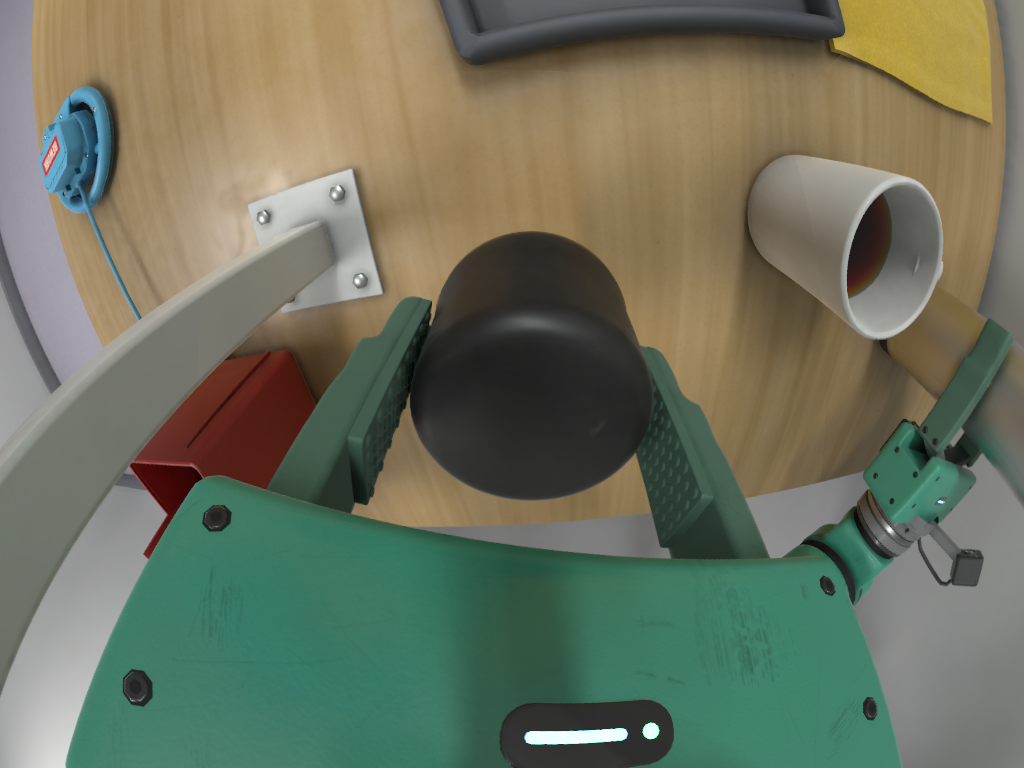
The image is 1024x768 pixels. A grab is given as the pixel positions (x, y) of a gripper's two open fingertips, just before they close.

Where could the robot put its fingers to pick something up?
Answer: [[793, 291], [834, 151]]

